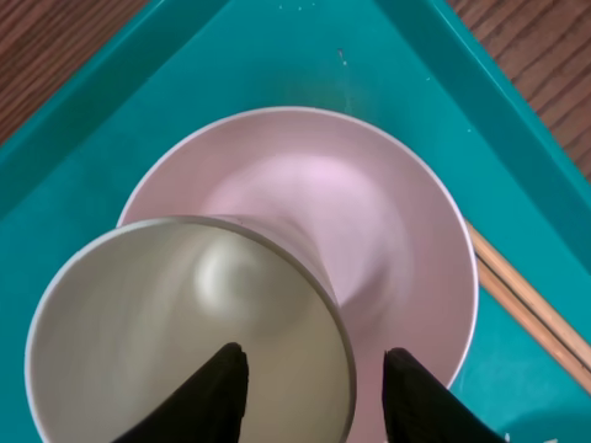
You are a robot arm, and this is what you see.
Can you tell if the spot at (234, 270) is more than 70 millimetres away from the camera? -> Yes
From this vantage point, how far off is the spot at (37, 263)? In mm, please. Use a full sentence. -> The image puts the spot at (37, 263) at a depth of 189 millimetres.
What depth would a depth sensor at the camera report for the spot at (318, 96)? In mm, please. Use a full sentence. -> The camera is separated from the spot at (318, 96) by 167 millimetres.
How far back from the lens is the spot at (211, 188)? In mm, please. Use a full sentence. -> Relative to the camera, the spot at (211, 188) sits at a depth of 167 millimetres.
Where along the depth axis is the spot at (175, 191), counting from the camera? In mm, please. Use a full sentence. -> By my estimate, the spot at (175, 191) is 154 millimetres from the camera.
camera to the spot at (559, 327) distance pls
In mm, please. Use a full sentence. -> The spot at (559, 327) has a depth from the camera of 168 millimetres.
